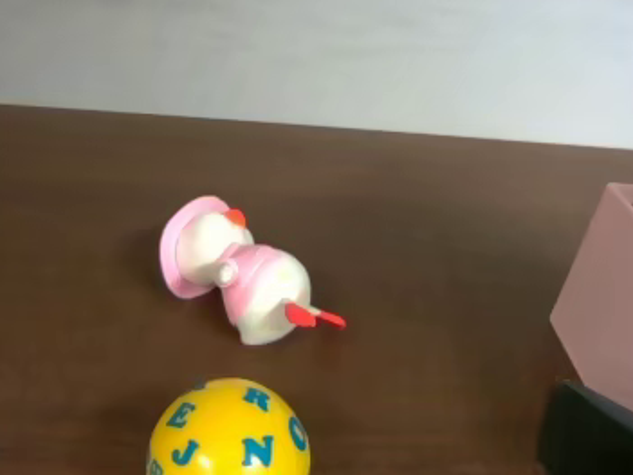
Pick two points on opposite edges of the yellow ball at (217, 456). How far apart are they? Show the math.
Physical span ≈ 6.5 cm
Edge pixels: (148, 456), (309, 456)
Span in the image = 309 - 148 = 161 px
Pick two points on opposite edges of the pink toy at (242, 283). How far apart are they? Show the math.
Physical span ≈ 10.0 cm
Edge pixels: (169, 220), (292, 326)
Span in the image = √((292 - 169)² + (326 - 220)²) = 162 px
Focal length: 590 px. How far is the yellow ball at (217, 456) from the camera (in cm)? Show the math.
Depth = focal length · physical span / span in the image = 590 · 6.5 / 161 = 23.8 cm
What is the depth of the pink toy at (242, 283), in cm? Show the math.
Depth = focal length · physical span / span in the image = 590 · 10.0 / 162 = 36.4 cm
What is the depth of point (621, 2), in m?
0.56
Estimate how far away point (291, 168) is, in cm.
53.6
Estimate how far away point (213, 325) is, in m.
0.35
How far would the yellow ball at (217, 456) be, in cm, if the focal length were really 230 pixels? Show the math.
Depth = focal length · physical span / span in the image = 230 · 6.5 / 161 = 9.3 cm
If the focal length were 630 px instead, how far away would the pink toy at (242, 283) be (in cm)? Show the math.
Depth = focal length · physical span / span in the image = 630 · 10.0 / 162 = 38.9 cm
